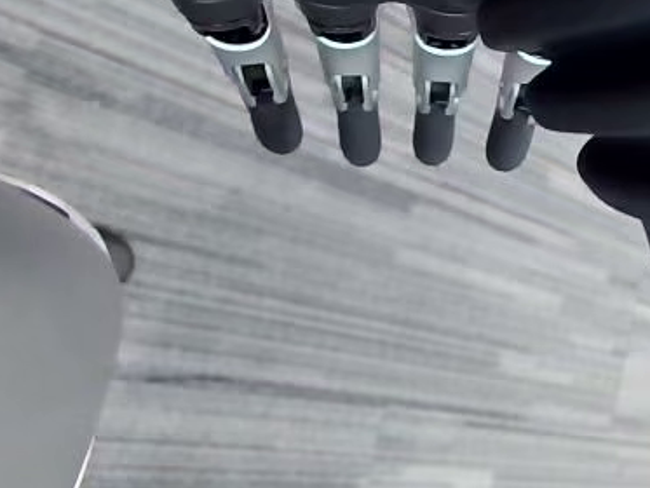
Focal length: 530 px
Find the distance between pixel (164,98) and the camera.
=> Pixel (164,98) sits about 60.2 cm away.
Using depth, how far is pixel (164,98) from pixel (300,316)?
=> About 28.0 cm apart.
Please tell me the depth of pixel (148,121) as seen from the camera.
=> Roughly 59.8 cm.
Estimate depth: pixel (495,333).
=> About 71.3 cm from the camera.
what is distance of pixel (300,316) to the camera
=> 64.5 cm or so.
please estimate depth for pixel (213,88)
=> I'd say 61.3 cm.
How much is the distance from pixel (495,333) to pixel (148,121)?
=> About 50.4 cm.
